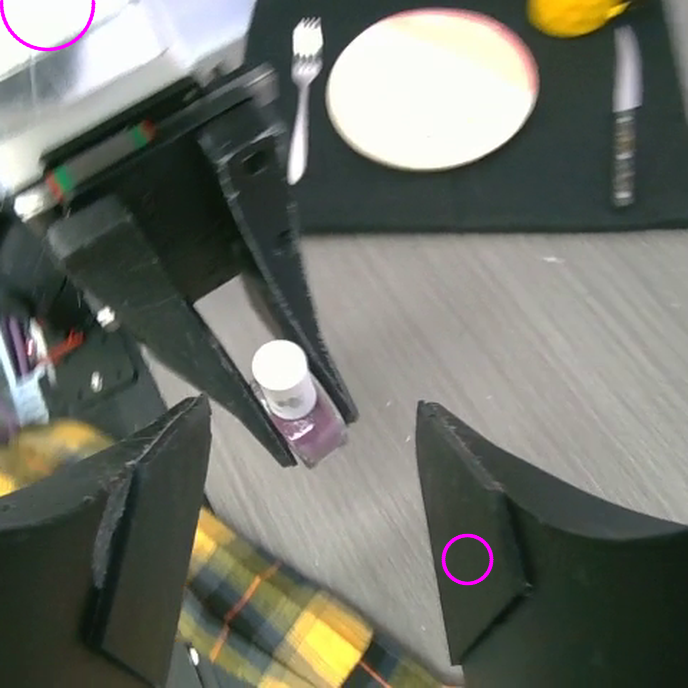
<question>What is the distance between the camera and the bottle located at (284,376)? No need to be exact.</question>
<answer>Roughly 0.16 m</answer>
